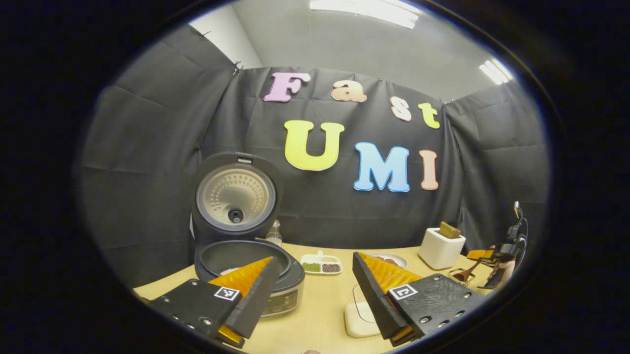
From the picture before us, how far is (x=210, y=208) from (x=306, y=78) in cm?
121.9

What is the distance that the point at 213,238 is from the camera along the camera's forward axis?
32.6 cm

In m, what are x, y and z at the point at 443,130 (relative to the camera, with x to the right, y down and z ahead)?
(1.123, -0.495, 0.950)

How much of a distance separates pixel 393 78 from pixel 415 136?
100.0cm

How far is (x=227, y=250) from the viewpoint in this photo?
31.3 centimetres

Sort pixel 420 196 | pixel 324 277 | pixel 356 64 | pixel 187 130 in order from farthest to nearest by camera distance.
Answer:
1. pixel 356 64
2. pixel 420 196
3. pixel 187 130
4. pixel 324 277

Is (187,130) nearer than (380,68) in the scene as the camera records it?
Yes

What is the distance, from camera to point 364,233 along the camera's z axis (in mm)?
852

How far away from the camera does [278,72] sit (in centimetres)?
101.6

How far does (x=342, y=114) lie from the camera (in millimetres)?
942

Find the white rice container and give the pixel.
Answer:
(361, 318)

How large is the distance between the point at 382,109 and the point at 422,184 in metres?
0.663

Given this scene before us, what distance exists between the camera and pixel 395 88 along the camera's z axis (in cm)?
100.3

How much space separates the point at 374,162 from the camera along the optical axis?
890 mm

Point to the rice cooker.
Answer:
(287, 301)

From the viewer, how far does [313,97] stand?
3.164 feet

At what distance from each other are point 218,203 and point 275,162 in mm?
553

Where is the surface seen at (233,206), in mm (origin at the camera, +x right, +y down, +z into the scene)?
(-208, 78, 362)

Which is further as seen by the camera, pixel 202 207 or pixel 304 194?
pixel 304 194
